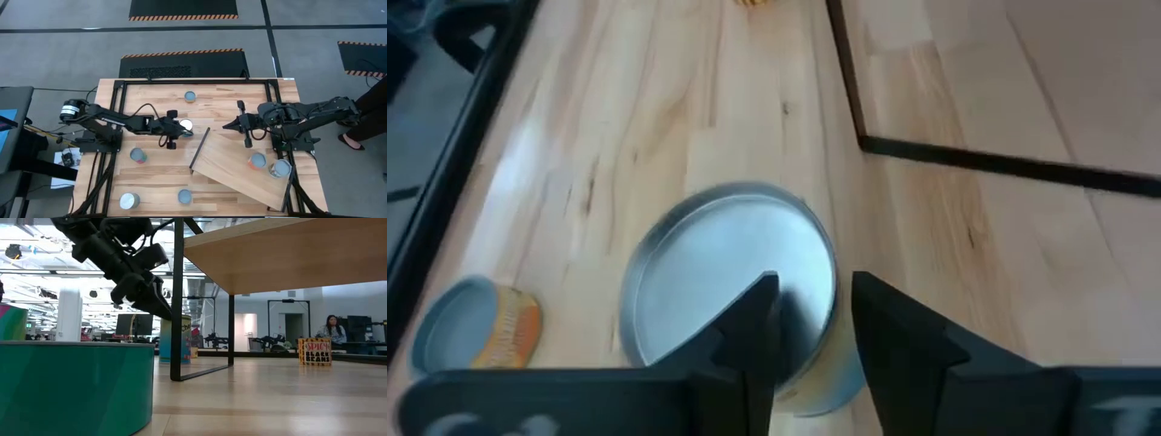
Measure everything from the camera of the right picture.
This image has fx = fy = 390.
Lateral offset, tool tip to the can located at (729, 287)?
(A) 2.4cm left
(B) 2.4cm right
(A)

